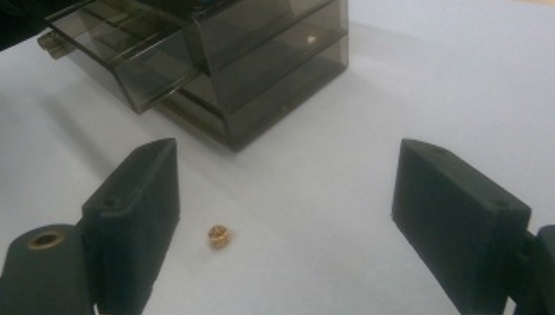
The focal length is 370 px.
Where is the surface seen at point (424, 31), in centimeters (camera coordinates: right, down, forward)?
(13.7, -11.8, 34.8)

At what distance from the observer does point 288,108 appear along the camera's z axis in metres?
0.290

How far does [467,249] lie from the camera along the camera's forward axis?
74 mm

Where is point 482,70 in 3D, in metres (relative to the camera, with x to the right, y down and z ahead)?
(0.161, -0.069, 0.298)

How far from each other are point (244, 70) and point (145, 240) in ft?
0.594

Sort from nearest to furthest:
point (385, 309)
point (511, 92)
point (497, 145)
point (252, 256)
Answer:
1. point (385, 309)
2. point (252, 256)
3. point (497, 145)
4. point (511, 92)

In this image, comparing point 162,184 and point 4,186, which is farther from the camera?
point 4,186

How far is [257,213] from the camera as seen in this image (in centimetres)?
23.1

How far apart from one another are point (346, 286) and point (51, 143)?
27.1 centimetres

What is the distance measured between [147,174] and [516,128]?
255mm

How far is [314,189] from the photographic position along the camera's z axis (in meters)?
0.239

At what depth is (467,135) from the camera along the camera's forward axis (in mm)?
254

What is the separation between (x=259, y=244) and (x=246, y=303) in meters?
0.035

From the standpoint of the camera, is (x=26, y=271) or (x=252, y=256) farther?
(x=252, y=256)

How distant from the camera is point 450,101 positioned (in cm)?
27.8

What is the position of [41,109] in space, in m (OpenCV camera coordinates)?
(-0.235, -0.047, 0.351)

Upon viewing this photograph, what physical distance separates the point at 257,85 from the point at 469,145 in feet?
0.473

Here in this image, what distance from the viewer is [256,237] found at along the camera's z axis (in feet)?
0.721

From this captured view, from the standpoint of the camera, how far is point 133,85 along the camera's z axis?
192mm

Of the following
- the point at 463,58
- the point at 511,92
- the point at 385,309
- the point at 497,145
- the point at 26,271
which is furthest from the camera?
the point at 463,58

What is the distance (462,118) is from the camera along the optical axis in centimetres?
26.5

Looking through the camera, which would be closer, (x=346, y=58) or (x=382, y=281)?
(x=382, y=281)

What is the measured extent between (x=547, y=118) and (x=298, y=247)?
189mm
